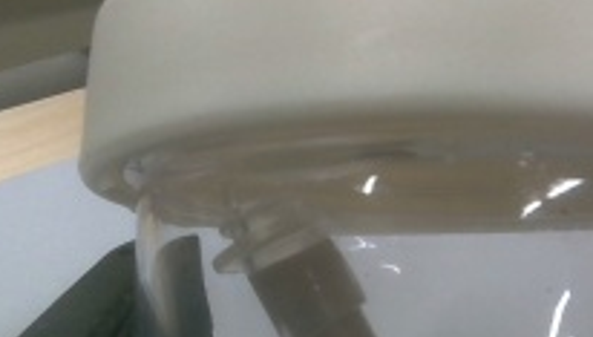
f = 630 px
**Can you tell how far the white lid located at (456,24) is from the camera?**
about 52 mm

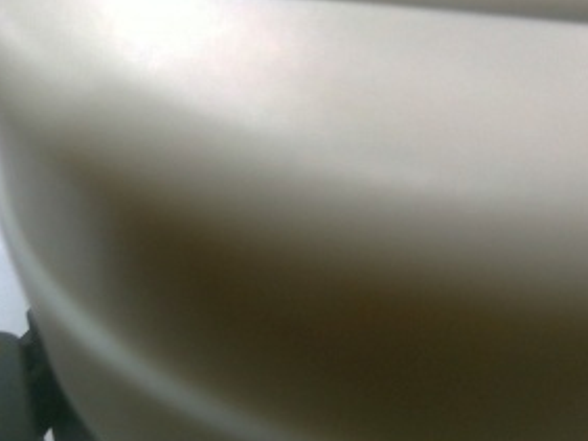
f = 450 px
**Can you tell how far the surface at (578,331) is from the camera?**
about 60 mm

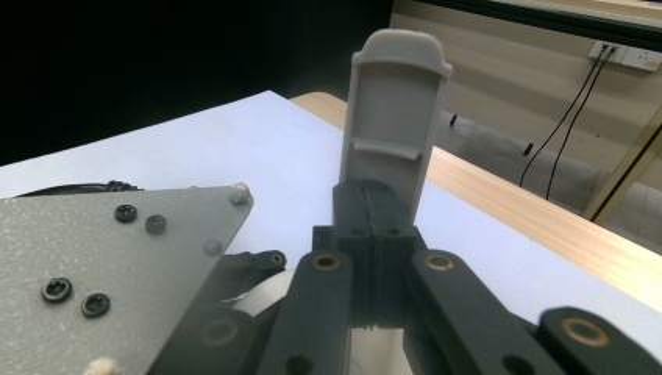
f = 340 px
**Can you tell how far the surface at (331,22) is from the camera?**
about 970 mm

